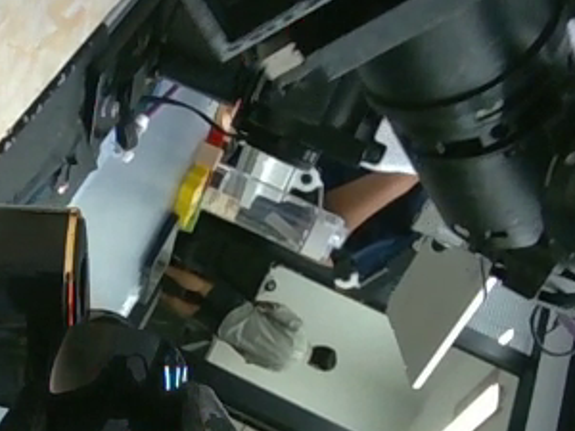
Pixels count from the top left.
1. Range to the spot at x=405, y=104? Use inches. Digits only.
10.2
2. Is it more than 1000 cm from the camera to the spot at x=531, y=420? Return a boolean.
false
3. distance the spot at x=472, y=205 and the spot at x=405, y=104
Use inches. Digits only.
1.8
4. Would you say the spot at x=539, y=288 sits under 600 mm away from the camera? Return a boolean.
true
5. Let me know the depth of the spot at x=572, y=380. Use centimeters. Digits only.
501.8
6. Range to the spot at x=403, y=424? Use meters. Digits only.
4.781
